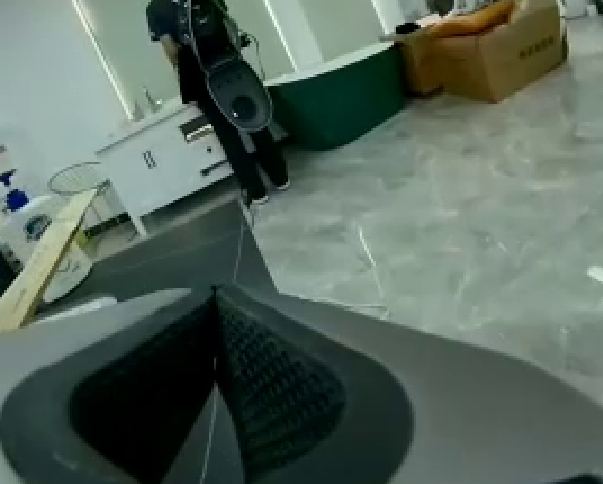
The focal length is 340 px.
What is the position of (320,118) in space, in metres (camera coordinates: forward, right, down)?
(2.385, 0.163, -0.872)

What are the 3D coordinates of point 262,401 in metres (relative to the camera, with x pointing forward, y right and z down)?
(0.099, -0.009, 0.045)

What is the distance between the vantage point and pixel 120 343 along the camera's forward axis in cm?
7.9

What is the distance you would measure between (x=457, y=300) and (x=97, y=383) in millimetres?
1273

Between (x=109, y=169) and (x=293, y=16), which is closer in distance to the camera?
(x=109, y=169)

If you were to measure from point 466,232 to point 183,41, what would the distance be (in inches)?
67.94

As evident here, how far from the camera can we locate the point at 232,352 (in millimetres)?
108

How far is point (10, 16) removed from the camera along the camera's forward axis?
1712mm

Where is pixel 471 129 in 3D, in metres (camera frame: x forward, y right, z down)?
(2.027, 1.078, -0.622)

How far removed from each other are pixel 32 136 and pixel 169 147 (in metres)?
1.35

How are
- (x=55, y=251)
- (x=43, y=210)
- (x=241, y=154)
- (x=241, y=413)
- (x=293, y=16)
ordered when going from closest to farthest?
(x=241, y=413), (x=55, y=251), (x=43, y=210), (x=241, y=154), (x=293, y=16)

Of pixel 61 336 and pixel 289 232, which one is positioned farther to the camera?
pixel 289 232

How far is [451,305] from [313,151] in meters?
1.80

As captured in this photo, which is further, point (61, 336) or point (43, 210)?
point (43, 210)

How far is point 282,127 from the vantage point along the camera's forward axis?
271.2cm

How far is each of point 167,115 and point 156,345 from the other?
2485mm

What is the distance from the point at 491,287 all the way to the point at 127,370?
129.6cm

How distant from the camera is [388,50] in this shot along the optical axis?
7.968ft

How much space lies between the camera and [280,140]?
2.84m

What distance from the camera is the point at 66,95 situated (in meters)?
2.23

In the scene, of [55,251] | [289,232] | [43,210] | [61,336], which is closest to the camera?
[61,336]

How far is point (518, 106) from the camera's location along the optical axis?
1.97 metres

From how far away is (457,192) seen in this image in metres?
1.63
